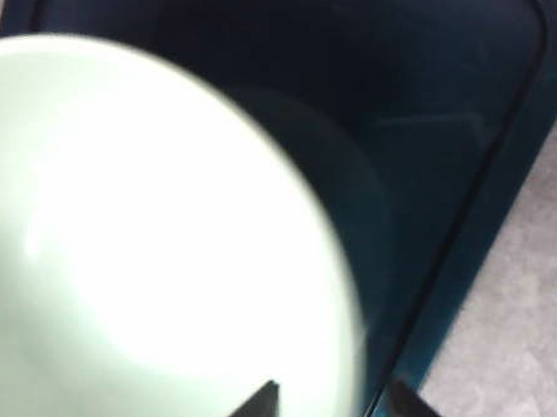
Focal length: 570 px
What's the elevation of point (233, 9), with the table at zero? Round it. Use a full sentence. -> Measured up from the table, point (233, 9) is at 0.00m.
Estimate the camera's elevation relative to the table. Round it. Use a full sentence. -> The lens's height over the table is 0.17m.
